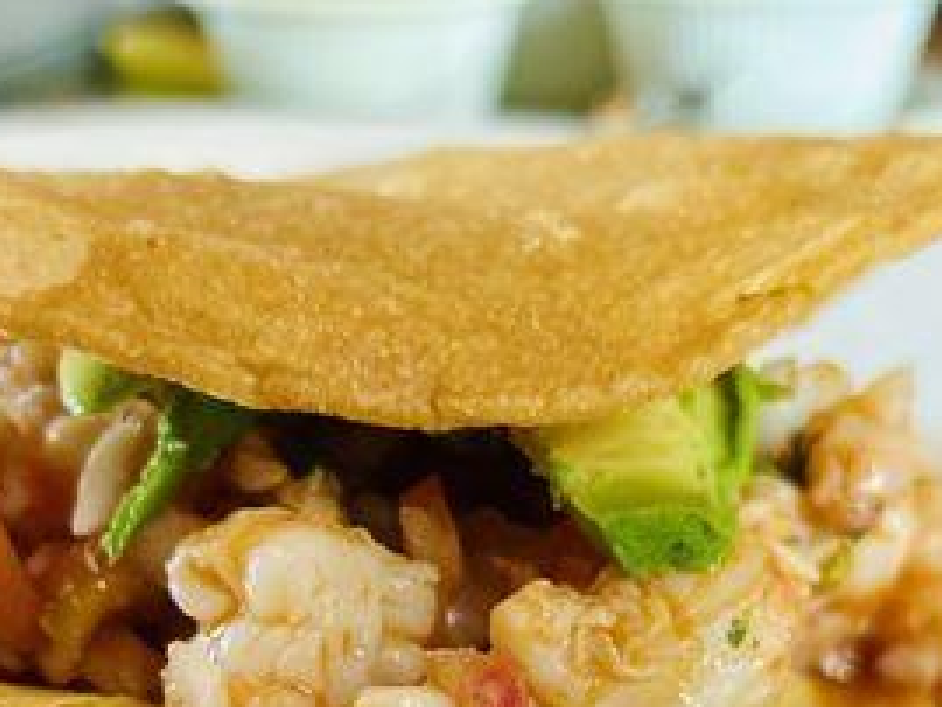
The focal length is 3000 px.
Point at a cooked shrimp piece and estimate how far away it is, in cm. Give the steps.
Position in the image: (660, 649)
Edges: (527, 673), (800, 617)
Apparent size = sqrt((800 - 527)^2 + (673 - 617)^2) = 279 px
Physical size ≈ 2.7 cm
Depth = focal length * physical size / apparent size = 3000 * 2.7 / 279 = 29.0 cm
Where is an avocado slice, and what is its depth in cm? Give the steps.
Position in the image: (660, 474)
Edges: (565, 505), (754, 442)
Apparent size = sqrt((754 - 565)^2 + (505 - 442)^2) = 199 px
Physical size ≈ 1.9 cm
Depth = focal length * physical size / apparent size = 3000 * 1.9 / 199 = 28.6 cm
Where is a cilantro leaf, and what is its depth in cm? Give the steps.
Position in the image: (173, 460)
Edges: (103, 551), (222, 400)
Apparent size = sqrt((222 - 103)^2 + (551 - 400)^2) = 192 px
Physical size ≈ 1.9 cm
Depth = focal length * physical size / apparent size = 3000 * 1.9 / 192 = 29.7 cm
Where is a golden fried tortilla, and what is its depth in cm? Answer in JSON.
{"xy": [330, 257], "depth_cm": 28.9}
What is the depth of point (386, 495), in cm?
30.8
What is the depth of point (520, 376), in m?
0.276
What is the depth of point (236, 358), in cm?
27.4
